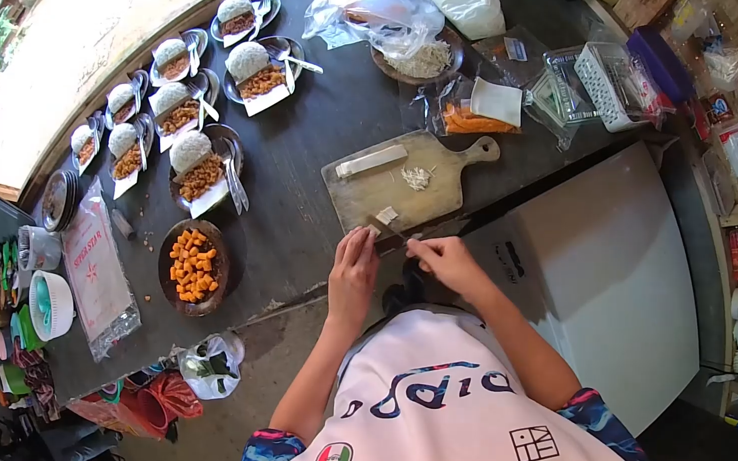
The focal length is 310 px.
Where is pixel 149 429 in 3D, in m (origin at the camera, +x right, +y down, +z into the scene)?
(-1.294, 1.146, 1.187)

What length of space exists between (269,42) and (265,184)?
348 mm

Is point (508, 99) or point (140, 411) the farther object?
point (140, 411)

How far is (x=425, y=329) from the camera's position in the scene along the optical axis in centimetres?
43.3

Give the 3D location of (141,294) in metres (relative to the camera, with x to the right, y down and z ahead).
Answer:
(-0.526, 0.138, 0.562)

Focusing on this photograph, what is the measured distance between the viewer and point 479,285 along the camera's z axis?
0.408m

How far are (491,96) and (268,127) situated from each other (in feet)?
1.462

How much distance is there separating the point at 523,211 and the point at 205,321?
698mm

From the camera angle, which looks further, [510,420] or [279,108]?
[279,108]

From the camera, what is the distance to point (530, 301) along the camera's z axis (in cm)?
71.5

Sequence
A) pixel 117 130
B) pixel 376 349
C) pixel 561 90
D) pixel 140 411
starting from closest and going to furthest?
pixel 376 349
pixel 561 90
pixel 117 130
pixel 140 411

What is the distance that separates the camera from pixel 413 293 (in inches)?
56.51

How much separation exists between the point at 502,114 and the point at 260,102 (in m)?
0.474

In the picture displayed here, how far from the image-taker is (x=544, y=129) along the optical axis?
0.534 meters

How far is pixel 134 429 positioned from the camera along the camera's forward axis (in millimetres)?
1117

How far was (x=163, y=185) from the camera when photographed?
59.0 centimetres

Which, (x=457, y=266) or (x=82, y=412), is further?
(x=82, y=412)

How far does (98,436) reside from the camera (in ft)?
4.376

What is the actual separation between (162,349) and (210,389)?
76.2 cm

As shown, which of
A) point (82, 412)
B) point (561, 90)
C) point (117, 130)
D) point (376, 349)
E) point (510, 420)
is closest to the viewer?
point (510, 420)

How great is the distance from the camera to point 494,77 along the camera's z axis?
557 millimetres

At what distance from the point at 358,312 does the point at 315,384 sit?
0.139 metres

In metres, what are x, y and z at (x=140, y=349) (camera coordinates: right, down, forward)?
(-0.549, 0.274, 0.550)
